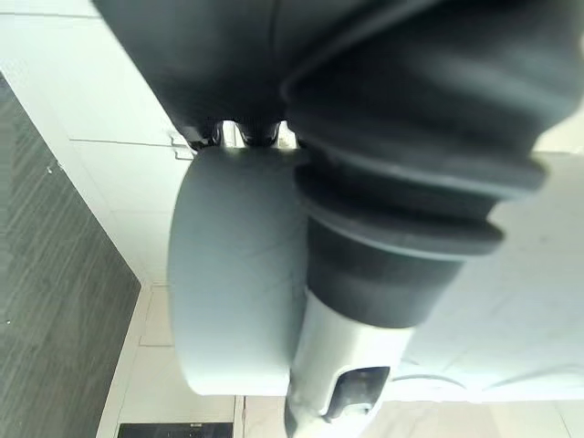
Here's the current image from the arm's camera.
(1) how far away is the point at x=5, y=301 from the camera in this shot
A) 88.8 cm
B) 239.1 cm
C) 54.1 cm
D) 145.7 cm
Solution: A)
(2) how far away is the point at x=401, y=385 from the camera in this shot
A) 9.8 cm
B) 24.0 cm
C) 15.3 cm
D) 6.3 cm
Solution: A)
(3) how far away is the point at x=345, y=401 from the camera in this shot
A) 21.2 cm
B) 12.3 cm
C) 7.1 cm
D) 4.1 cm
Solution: C)
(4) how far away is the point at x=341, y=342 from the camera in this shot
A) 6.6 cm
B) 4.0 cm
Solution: A)
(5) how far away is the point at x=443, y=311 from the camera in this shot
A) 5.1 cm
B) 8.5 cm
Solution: B)
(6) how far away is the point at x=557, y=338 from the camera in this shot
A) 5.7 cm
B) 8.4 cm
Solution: B)
